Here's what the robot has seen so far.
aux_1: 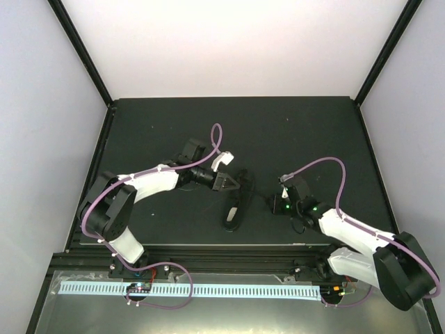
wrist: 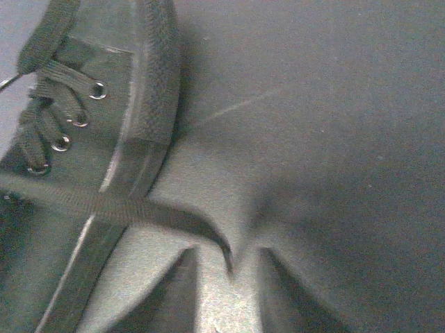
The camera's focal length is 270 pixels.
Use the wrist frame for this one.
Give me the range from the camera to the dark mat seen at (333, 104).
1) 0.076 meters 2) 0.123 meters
2
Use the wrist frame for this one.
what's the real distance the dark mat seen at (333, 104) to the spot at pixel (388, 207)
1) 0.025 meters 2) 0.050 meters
2
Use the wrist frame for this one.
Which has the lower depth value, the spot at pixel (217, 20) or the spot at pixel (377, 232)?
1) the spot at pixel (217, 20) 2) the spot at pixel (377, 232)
2
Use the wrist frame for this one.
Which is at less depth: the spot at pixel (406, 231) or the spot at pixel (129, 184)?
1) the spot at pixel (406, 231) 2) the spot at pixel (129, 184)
1
